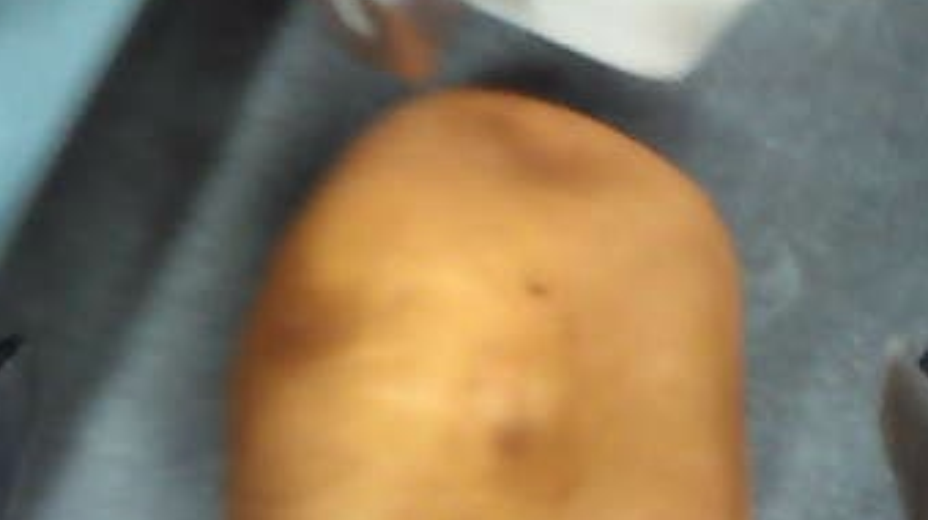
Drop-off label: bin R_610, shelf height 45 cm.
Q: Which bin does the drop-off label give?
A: Bin R_610
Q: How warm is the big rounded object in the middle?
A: The photo can't show its temperature, so I can't tell.
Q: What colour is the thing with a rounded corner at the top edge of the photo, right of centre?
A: White or off-white
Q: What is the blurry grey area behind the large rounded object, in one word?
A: Surface
